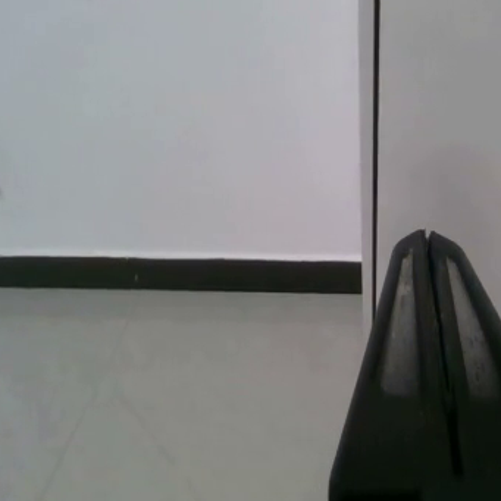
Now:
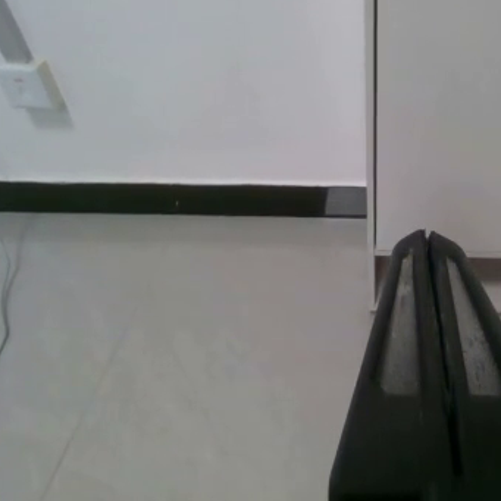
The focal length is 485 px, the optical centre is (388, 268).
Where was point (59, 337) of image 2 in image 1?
out of view
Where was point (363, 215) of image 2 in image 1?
[359, 291]
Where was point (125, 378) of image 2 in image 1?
out of view
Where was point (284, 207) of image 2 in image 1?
[264, 284]
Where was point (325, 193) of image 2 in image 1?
[314, 268]
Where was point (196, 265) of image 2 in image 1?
[155, 362]
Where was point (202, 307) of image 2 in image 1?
[158, 425]
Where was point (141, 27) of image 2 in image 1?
[75, 83]
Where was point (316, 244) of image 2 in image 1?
[302, 333]
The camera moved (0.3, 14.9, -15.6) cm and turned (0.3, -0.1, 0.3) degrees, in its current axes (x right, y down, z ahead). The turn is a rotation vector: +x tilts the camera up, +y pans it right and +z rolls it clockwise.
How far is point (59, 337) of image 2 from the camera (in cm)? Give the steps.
Match in image 1: out of view, so can't triangulate
Estimated depth ~ 74.7 cm
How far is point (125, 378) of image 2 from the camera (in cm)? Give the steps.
Match in image 1: out of view, so can't triangulate
Estimated depth ~ 69.6 cm
